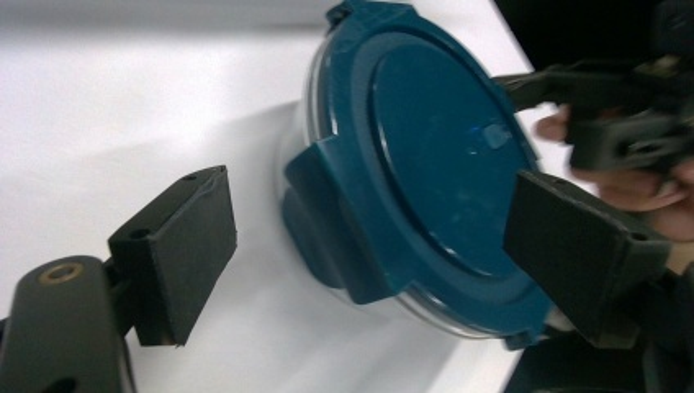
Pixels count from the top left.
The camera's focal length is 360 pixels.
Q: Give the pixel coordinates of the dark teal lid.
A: [426, 156]
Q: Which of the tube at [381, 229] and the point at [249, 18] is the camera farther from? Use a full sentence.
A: No tube in view, so I can't say.
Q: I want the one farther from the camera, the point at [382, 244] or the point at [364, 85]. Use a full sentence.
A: Comparing how far the point at [382, 244] and the point at [364, 85] are from the camera, the farther is the point at [364, 85].
